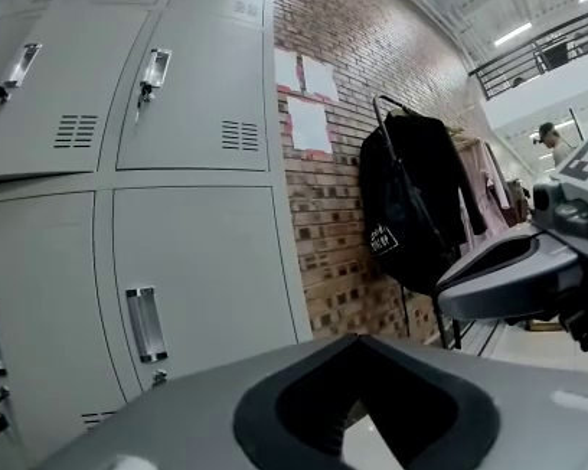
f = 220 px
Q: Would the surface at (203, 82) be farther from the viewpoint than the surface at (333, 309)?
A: no
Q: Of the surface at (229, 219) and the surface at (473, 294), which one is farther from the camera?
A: the surface at (229, 219)
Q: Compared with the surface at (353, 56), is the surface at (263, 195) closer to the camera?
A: yes
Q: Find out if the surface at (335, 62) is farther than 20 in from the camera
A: yes
